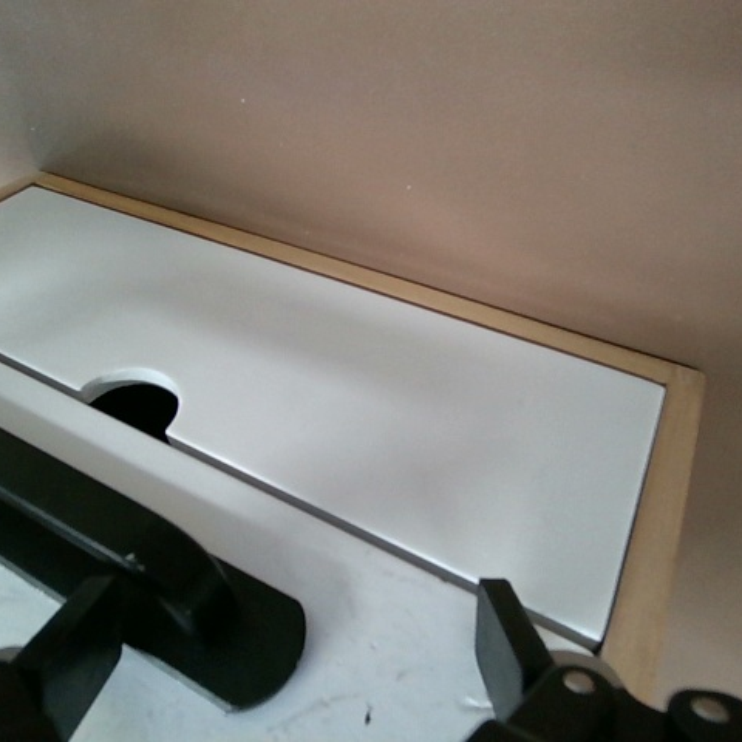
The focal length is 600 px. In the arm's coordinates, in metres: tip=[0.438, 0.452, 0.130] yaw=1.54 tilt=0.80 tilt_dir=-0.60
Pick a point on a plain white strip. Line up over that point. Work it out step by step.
Plain white strip: pixel (384, 388)
Going straight down, the gripper lands at: (466, 323)
Error right in the image ≈ -0.010 m
Error up in the image ≈ 0.012 m (measured in the arm's xy plane; from this camera angle, the point appears below the landing spot)
Image right, in the arm's axes = (cos(yaw), sin(yaw)) = (cos(1.54), sin(1.54)) = (0.031, 1.000)
Image up, in the arm's axes = (-sin(yaw), cos(yaw)) = (-1.000, 0.031)
Move = error right × image right + error up × image up = -0.010 × (0.031, 1.000) + 0.012 × (-1.000, 0.031) = (-0.012, -0.010) m
Goal = tip + move = (0.438, 0.452) + (-0.012, -0.010) = (0.426, 0.442) m
Length of the move = √((-0.012)² + (-0.010)²) = 0.016 m
Already lined up (within 0.02 m)? 0.016 < 0.02, so yes
